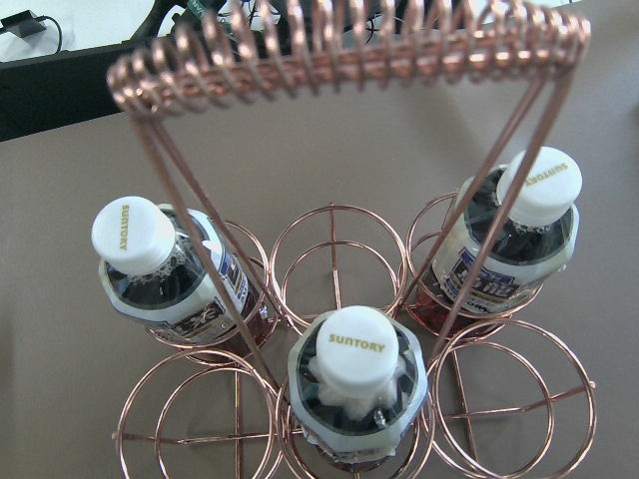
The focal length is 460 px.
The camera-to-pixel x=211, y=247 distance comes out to 0.225 m.
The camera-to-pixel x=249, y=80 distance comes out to 0.104 m.
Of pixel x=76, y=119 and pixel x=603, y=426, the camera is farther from pixel x=76, y=119.
